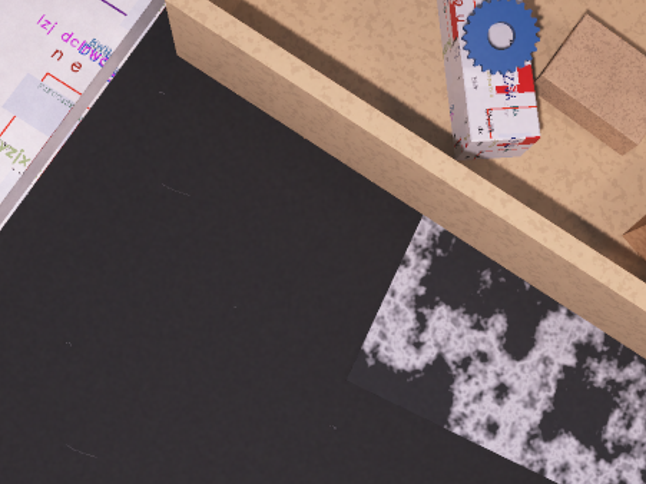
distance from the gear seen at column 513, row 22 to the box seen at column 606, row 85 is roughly 79 millimetres
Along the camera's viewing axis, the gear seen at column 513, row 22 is 487 millimetres out.
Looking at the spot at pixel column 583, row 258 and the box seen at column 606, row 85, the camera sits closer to the spot at pixel column 583, row 258.
